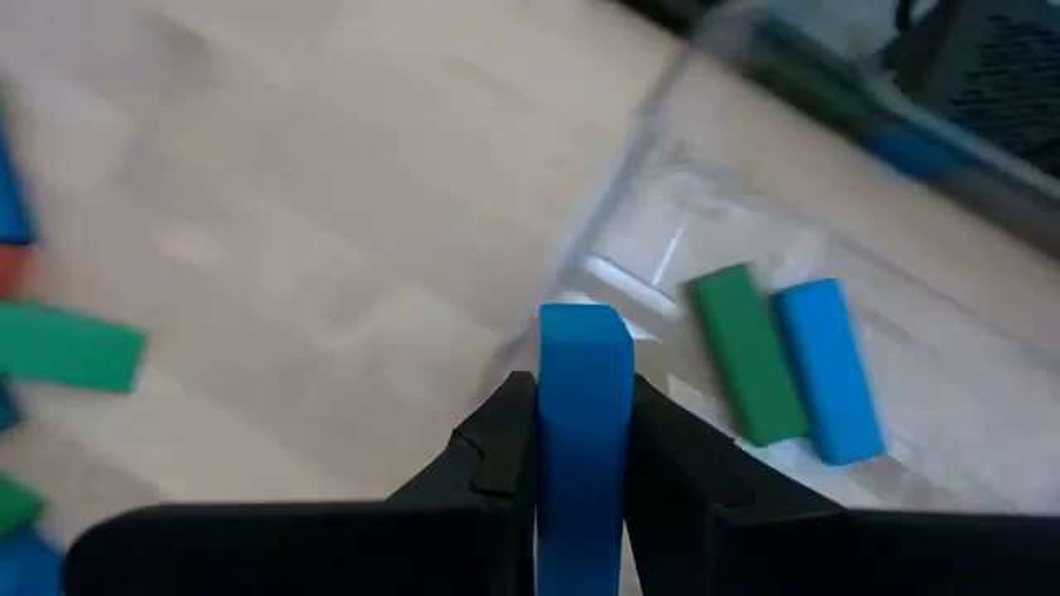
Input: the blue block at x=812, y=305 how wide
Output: roughly 2.6 cm
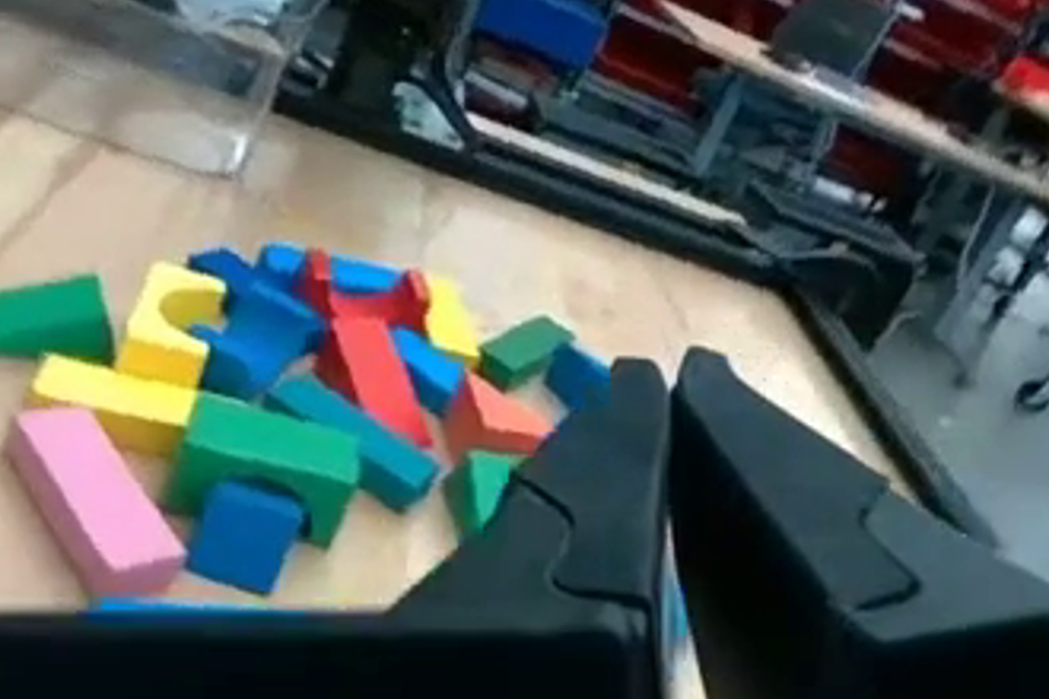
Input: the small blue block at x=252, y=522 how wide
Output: roughly 2.8 cm
